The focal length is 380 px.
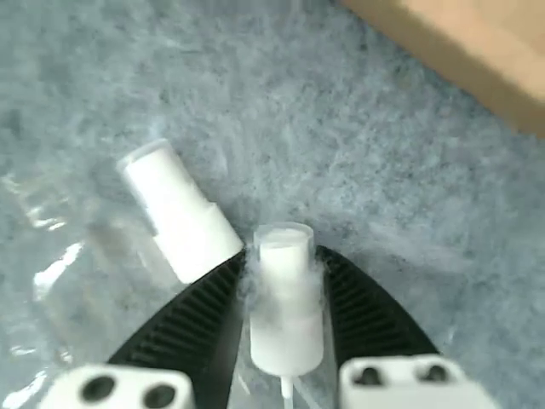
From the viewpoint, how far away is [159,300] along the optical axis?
0.471ft

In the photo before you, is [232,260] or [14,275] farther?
[14,275]

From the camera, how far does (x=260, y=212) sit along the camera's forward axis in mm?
128

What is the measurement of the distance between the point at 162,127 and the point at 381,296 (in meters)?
0.08

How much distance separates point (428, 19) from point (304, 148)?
5.7 cm

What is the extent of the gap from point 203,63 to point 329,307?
0.255 feet

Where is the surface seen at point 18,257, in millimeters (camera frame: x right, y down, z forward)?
(-94, 20, 143)

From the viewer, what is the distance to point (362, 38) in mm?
107

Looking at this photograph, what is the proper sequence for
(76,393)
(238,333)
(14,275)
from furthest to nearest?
(14,275) → (238,333) → (76,393)

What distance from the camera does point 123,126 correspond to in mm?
122

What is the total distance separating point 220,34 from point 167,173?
0.139 feet

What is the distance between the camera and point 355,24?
0.346 ft

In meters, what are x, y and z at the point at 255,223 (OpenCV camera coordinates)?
(-0.006, 0.007, 0.130)

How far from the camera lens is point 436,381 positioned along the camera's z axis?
75 mm

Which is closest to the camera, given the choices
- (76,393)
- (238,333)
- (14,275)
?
(76,393)

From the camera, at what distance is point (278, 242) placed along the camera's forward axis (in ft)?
0.38

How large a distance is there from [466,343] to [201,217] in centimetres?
10.5

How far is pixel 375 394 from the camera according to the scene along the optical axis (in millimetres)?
71

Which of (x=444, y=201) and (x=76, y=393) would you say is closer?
(x=76, y=393)

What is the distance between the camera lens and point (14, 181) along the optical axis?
13.2 cm

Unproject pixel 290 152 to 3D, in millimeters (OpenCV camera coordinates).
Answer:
(6, -16, 120)

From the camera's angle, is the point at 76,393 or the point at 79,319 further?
the point at 79,319

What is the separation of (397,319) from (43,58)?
0.12 m
